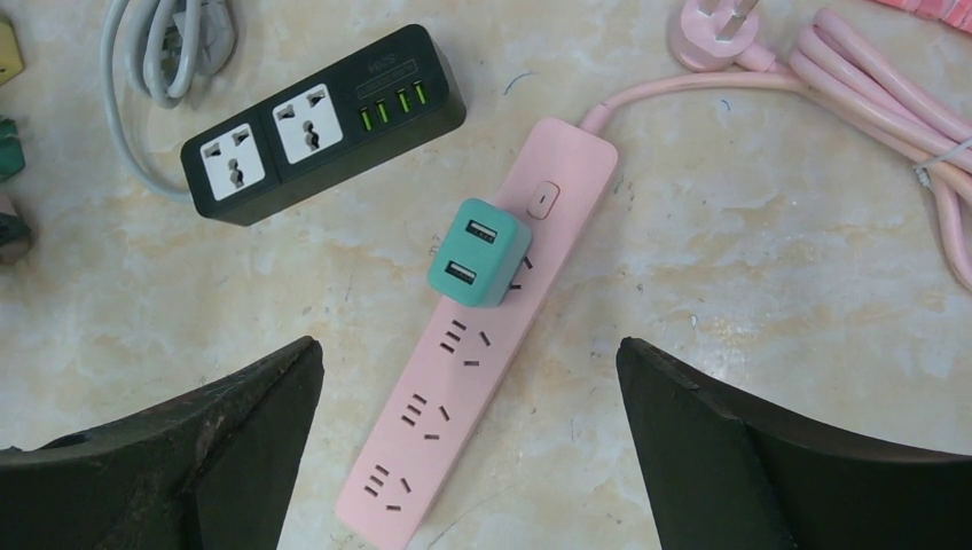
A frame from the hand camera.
If the wrist camera were rolled a half turn about its viewing axis before the shot, which side of the plug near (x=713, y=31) would the teal adapter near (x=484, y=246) appear on, left or right?
A. right
B. left
=> A
If columns are counted from the image's left edge, is the black power strip near (x=379, y=103)'s column number minus the plug's negative or positive?
A. positive
B. negative
=> B
Using the usual image convention with the origin at the top-left corner, which has a greater row index: the pink power strip near (x=470, y=340) or the teal adapter?
A. the teal adapter
B. the pink power strip
=> B
